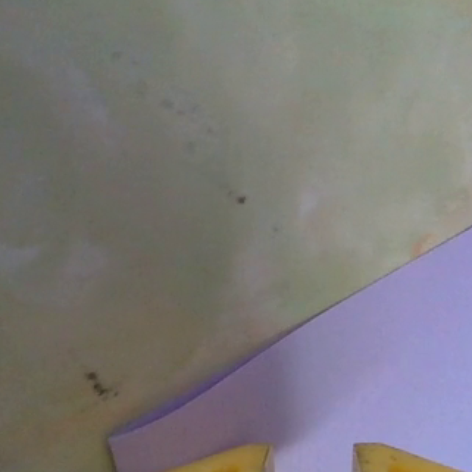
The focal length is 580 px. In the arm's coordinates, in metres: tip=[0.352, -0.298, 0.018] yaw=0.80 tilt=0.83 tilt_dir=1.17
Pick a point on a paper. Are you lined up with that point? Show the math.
Paper: at (405, 365)
Spot straight below the gripper: (294, 424)
Error right in the image ~ 0.030 m
Error up in the image ~ 0.002 m
Image right, in the arm's axes = (cos(yaw), sin(yaw)) = (cos(0.80), sin(0.80)) = (0.697, 0.717)
Image up, in the arm's axes = (-sin(yaw), cos(yaw)) = (-0.717, 0.697)
Move = error right * image right + error up * image up = 0.030 * (0.697, 0.717) + 0.002 * (-0.717, 0.697) = (0.019, 0.023) m
Target = tip + move = (0.352, -0.298) + (0.019, 0.023) = (0.371, -0.275) m
Distance to move = sqrt(0.019**2 + 0.023**2) = 0.030 m
Lined up (within 0.02 m)? 0.030 >= 0.02, so no
